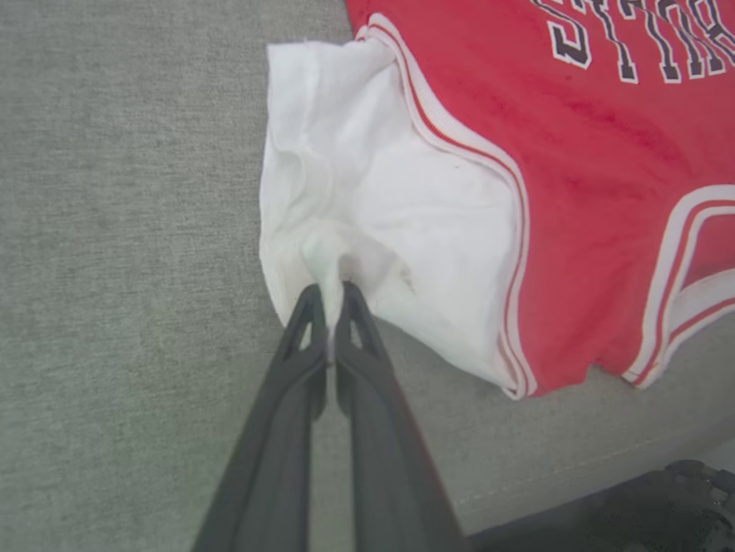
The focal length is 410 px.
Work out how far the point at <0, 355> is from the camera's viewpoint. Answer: 11.6 cm
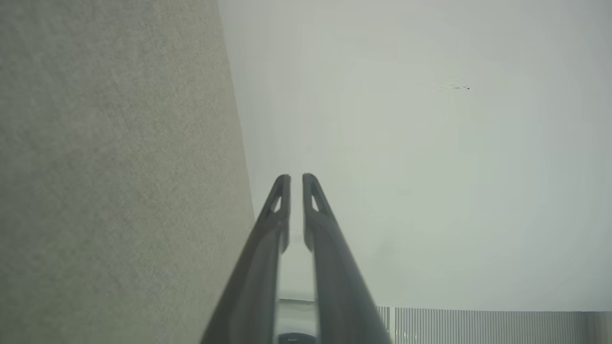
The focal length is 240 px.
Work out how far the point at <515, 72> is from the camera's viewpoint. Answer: 53.8 cm
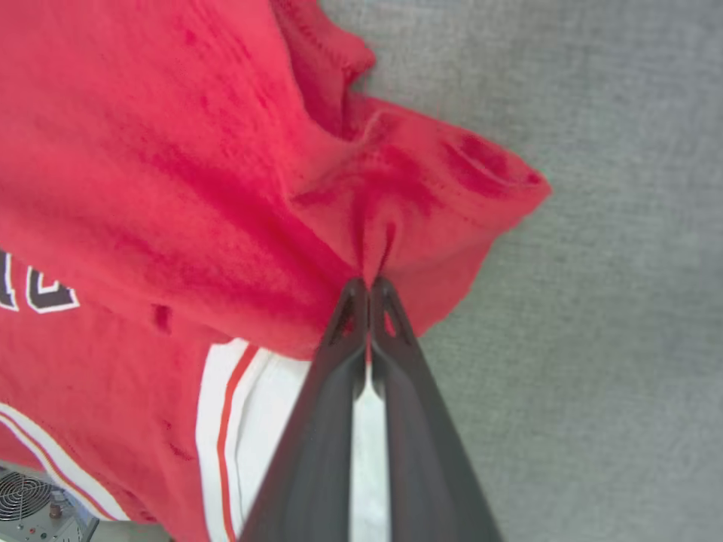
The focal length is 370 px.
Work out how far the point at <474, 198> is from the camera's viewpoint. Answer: 10.9 cm
